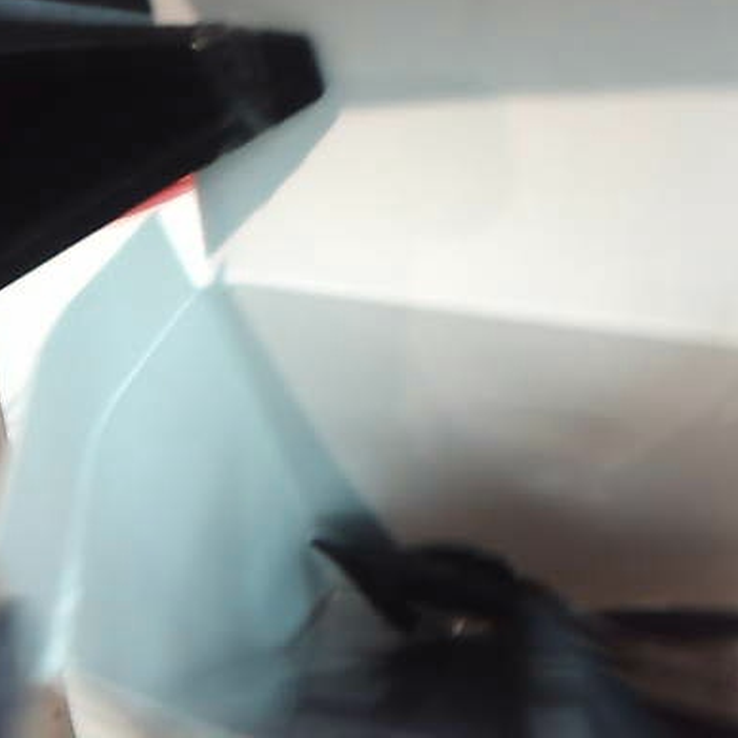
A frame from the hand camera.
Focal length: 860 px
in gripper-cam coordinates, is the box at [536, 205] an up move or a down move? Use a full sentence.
In image space, the end effector points at the box at [536, 205] after moving up.
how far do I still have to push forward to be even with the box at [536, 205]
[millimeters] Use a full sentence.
Counting only the direction the gripper points, the box at [536, 205] is ahead of the jaw tips by 68 millimetres.
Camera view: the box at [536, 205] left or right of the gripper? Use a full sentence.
For alignment with the box at [536, 205], the direction of travel is right.
